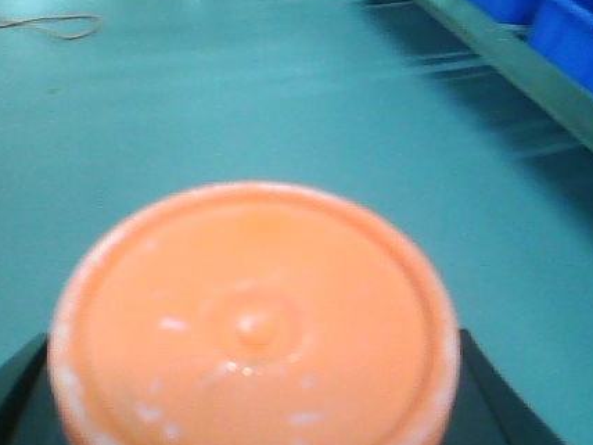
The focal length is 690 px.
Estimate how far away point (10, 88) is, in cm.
204.5
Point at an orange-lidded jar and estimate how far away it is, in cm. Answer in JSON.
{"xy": [254, 350], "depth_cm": 9.2}
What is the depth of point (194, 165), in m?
1.840
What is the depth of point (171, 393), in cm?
8.8
